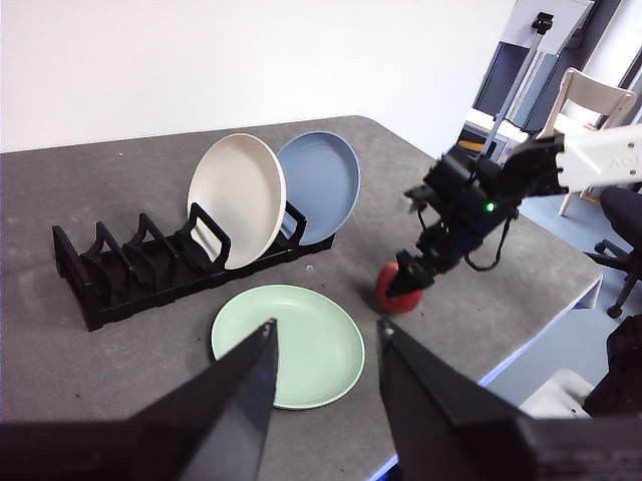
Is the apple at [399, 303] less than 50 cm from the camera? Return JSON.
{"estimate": false}
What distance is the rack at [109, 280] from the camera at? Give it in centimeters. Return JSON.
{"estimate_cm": 59.3}
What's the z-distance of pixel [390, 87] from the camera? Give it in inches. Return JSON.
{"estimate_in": 53.9}
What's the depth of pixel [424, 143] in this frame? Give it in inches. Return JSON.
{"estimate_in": 66.6}
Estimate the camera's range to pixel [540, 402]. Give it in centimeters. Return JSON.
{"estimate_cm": 63.3}
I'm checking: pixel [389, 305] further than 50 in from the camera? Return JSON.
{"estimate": false}
